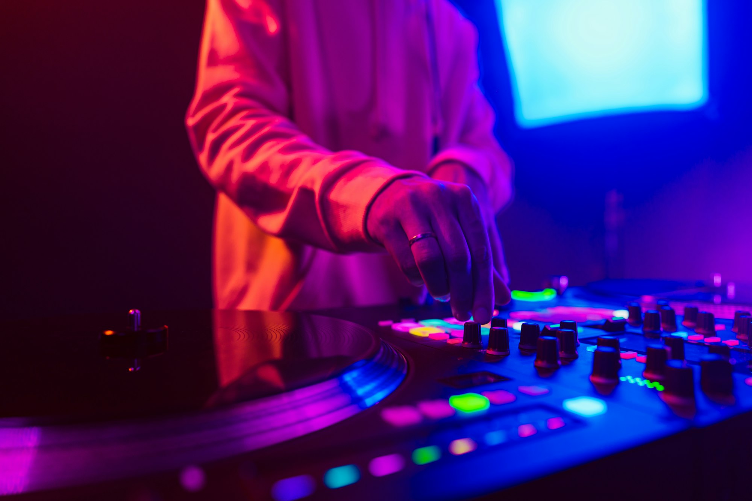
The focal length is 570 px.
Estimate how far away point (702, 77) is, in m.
1.076
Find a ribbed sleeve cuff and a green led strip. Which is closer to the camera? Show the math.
Ribbed sleeve cuff: at (357, 204), depth ≈ 52.3 cm
Green led strip: at (534, 295), depth ≈ 77.0 cm
Depths: 52.3 < 77.0
Answer: ribbed sleeve cuff
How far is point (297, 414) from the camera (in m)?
0.304
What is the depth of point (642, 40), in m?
1.112
